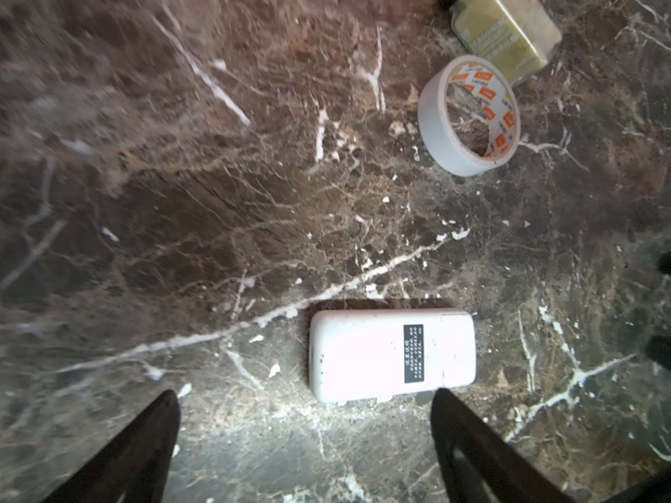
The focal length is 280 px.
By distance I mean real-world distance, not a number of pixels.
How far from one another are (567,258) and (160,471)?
0.38 meters

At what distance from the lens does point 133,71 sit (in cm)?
15.9

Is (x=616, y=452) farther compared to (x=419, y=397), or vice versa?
(x=616, y=452)

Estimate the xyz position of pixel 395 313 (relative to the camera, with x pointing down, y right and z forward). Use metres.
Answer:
(0.041, 0.041, 0.208)

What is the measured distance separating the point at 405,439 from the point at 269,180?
8.16 inches

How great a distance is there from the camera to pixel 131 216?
15.4 cm

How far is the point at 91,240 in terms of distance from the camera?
145 mm

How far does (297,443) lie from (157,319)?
11.8 cm

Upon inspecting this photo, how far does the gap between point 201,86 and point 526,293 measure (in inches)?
12.74

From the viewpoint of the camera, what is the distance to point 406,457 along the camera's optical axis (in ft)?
0.74

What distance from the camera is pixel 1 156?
0.13 meters

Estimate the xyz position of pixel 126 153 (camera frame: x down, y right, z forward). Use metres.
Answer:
(-0.055, -0.126, 0.155)

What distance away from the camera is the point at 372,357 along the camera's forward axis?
195 mm

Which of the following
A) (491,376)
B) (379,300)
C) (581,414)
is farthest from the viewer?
(581,414)

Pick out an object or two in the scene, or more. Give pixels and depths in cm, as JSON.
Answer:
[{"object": "white tape roll", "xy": [438, 126], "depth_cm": 23.5}, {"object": "remote", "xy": [391, 355], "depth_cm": 20.2}, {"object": "beige small bottle", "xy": [505, 30], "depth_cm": 25.5}]

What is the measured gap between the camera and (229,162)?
0.593 ft

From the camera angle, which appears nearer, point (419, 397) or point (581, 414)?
point (419, 397)

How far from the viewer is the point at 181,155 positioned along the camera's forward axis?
0.17 metres
